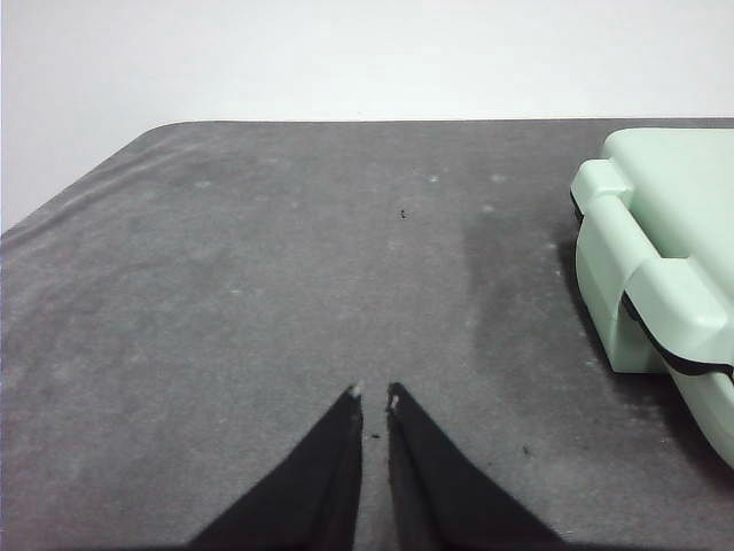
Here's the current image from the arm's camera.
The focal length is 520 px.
Prompt: How far away from the viewer does the green appliance at (x=655, y=276) sit, in cm? Just the number.
Response: 23.2

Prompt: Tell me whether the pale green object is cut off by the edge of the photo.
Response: Yes, the pale green object is cut off by the edge of the photo.

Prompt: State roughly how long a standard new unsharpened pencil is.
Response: A standard new unsharpened pencil is about 19 centimetres long.

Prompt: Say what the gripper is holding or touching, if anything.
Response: The gripper isn't holding anything.

Prompt: Give me the depth of point (x=507, y=184). Answer in cm. Just the number.
Response: 51.0

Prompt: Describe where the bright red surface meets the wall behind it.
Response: The surface is dark grey rather than bright red, and it meets the white background near the top of the photo.

